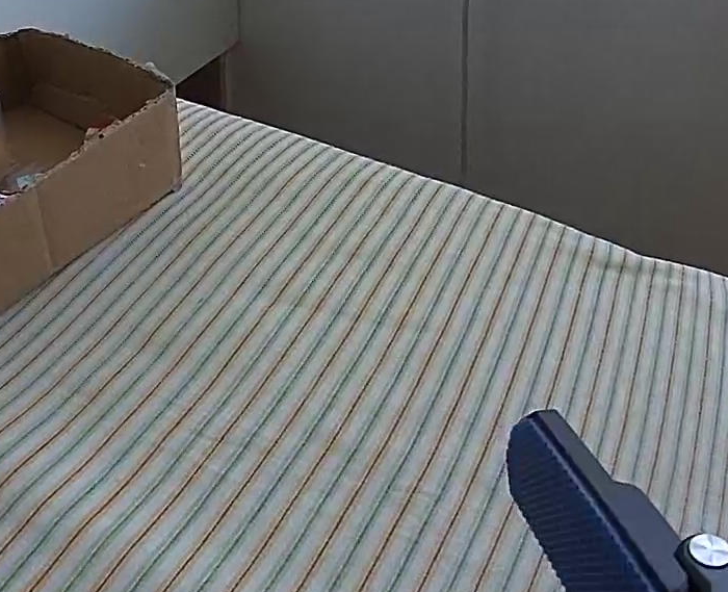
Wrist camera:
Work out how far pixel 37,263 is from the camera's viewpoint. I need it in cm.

Maybe 27.4 cm.

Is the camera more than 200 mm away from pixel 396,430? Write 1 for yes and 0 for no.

1

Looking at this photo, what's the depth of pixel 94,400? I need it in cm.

The depth is 24.7 cm.

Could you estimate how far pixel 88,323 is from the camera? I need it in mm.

It's roughly 275 mm from the lens.

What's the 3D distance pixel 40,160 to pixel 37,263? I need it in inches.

Approximately 4.3 in.

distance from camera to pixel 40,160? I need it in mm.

Somewhere near 347 mm.

